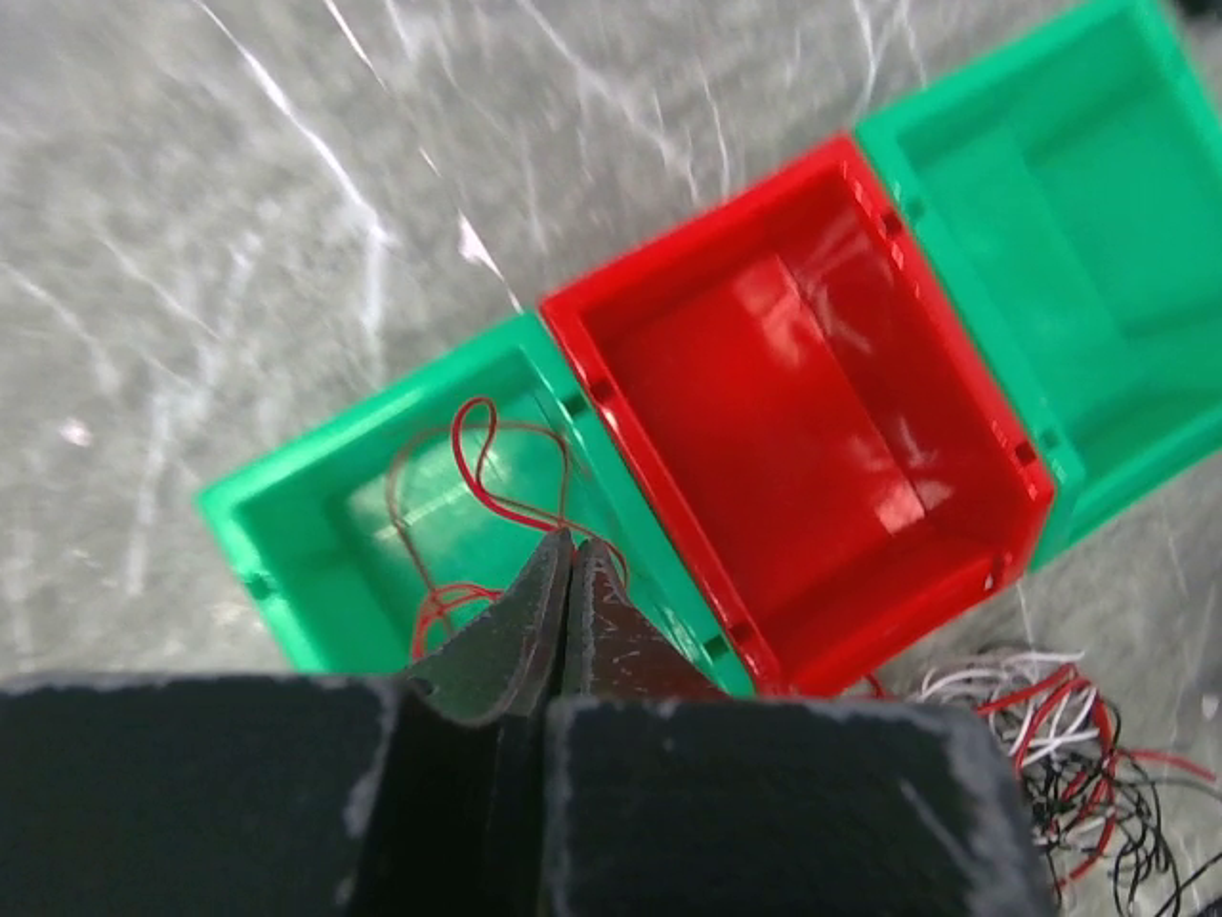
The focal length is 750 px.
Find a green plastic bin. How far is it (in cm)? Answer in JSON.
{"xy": [1054, 172], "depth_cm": 31.9}
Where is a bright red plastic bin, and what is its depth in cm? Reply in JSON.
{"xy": [842, 476], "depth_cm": 32.1}
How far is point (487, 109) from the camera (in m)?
0.316
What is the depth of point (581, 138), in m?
0.319
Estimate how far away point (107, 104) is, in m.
0.303
